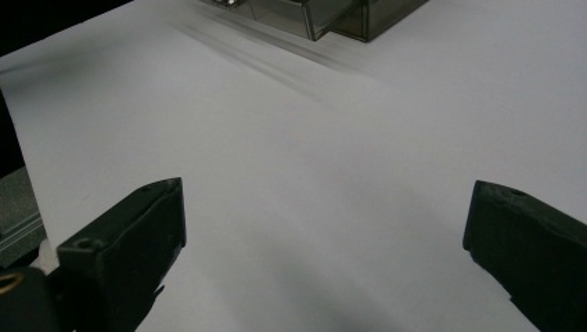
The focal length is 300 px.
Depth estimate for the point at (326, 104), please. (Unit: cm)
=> ~23.7 cm.
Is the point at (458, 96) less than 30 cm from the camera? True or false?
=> True.
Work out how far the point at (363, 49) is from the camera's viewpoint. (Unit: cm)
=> ~27.4 cm.
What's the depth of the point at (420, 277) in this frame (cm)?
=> ~14.5 cm.
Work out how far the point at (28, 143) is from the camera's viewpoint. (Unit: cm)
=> ~29.1 cm.
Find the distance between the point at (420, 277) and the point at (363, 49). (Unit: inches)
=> ~8.1 in.
